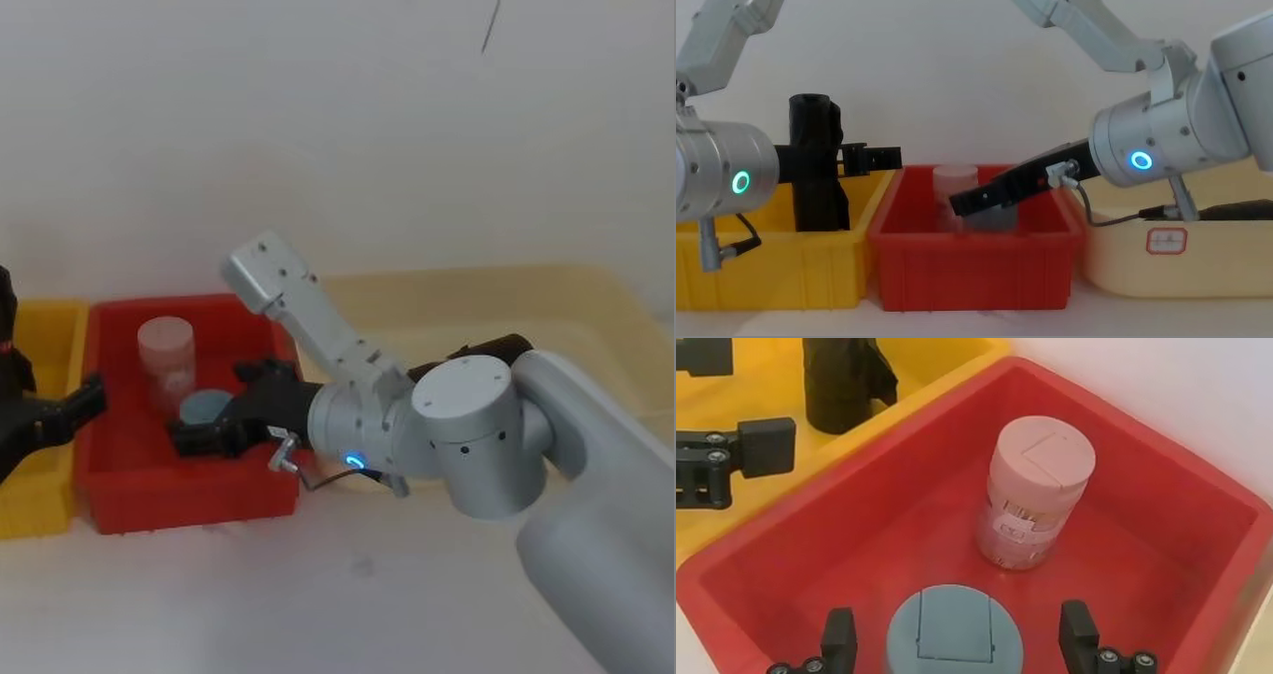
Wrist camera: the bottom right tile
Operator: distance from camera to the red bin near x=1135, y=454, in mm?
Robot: About 285 millimetres.
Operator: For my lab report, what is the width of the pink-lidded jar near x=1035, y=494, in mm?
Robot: Somewhere near 47 millimetres.
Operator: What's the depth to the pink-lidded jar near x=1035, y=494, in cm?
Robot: It's 23.4 centimetres away.
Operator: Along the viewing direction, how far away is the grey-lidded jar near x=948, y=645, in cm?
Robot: It's 17.2 centimetres away.
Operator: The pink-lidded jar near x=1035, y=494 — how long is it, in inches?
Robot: About 3.4 inches.
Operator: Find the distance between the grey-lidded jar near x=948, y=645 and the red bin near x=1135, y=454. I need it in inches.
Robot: It comes to 7.0 inches.
